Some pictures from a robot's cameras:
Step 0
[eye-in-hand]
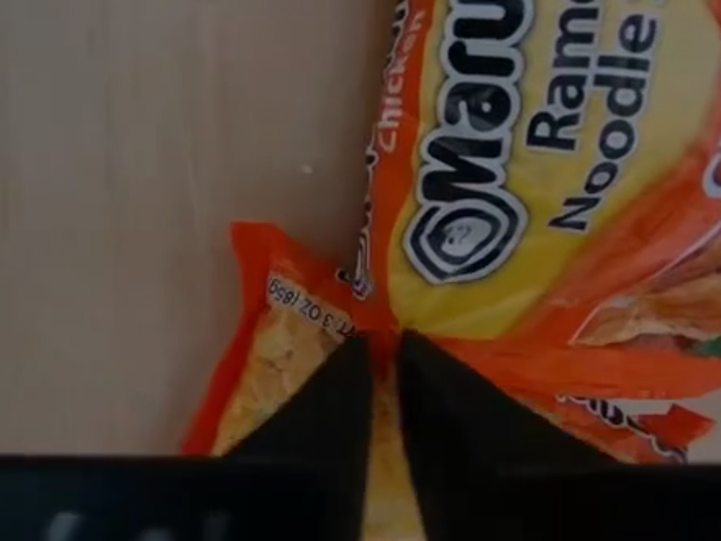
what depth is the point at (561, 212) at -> 9.7 centimetres
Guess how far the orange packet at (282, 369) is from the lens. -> 10.9 centimetres
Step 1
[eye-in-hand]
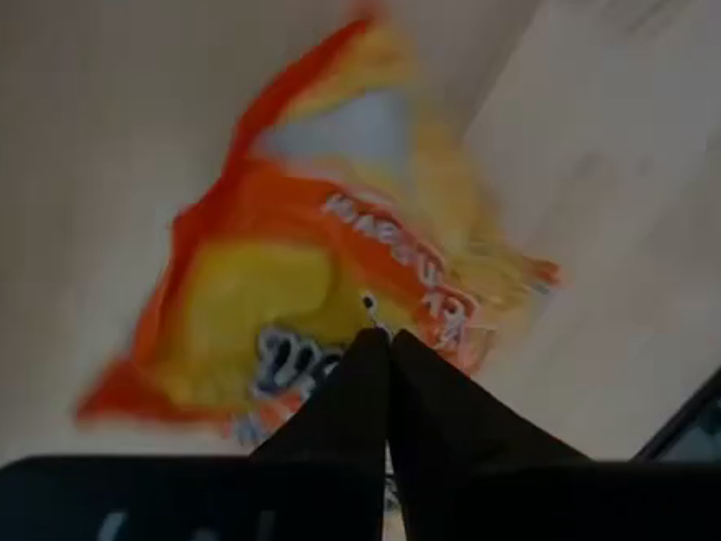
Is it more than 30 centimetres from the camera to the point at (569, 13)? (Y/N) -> N
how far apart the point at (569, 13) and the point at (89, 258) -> 16.5 centimetres
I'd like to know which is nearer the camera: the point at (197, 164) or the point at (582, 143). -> the point at (197, 164)
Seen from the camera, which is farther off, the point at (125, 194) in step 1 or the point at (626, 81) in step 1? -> the point at (626, 81) in step 1
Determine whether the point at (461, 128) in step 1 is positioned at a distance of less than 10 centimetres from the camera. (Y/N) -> N
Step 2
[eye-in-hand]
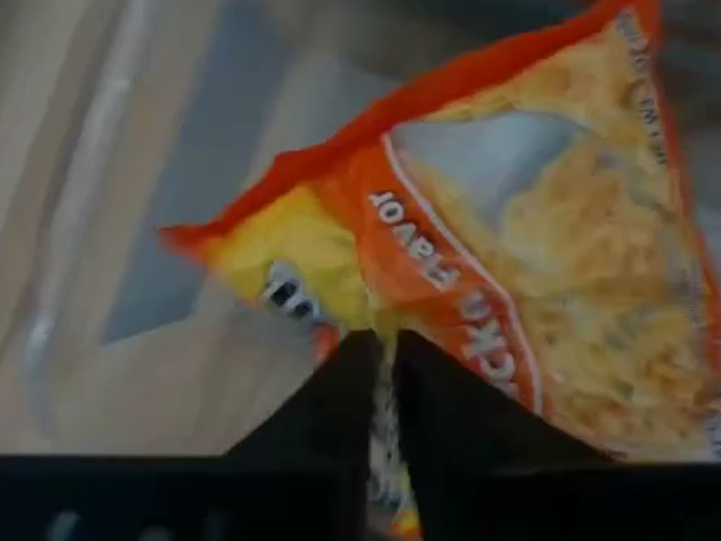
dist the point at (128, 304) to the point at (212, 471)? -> 20.8 centimetres
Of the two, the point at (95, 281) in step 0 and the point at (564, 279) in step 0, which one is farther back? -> the point at (95, 281) in step 0
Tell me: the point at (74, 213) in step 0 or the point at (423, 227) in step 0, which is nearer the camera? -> the point at (423, 227) in step 0
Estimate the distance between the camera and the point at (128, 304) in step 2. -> 22.2 centimetres
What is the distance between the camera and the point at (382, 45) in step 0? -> 13.0 centimetres
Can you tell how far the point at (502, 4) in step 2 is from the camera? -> 20.3 centimetres
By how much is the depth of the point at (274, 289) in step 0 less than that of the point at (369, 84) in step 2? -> 10.3 centimetres
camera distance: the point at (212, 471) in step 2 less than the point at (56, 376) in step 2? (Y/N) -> Y
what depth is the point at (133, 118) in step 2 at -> 22.1 centimetres
